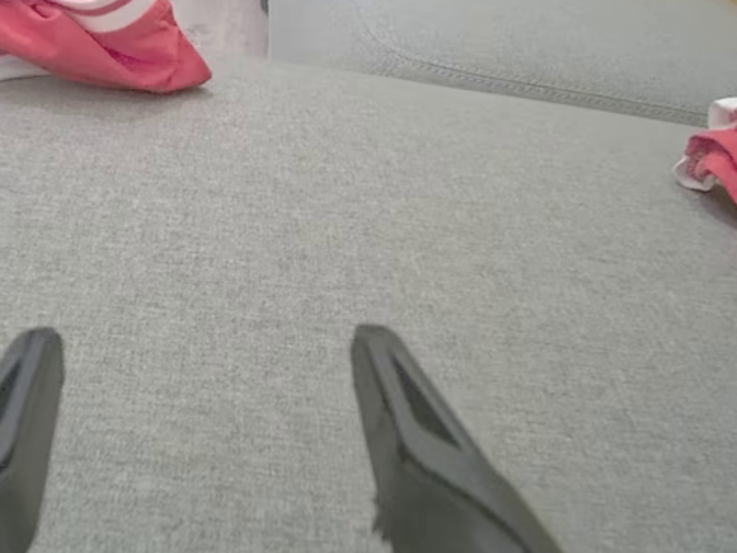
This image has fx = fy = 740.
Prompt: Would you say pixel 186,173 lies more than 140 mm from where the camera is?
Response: yes

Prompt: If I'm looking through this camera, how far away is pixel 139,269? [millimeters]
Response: About 220 mm.

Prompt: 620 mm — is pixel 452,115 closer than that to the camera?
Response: yes

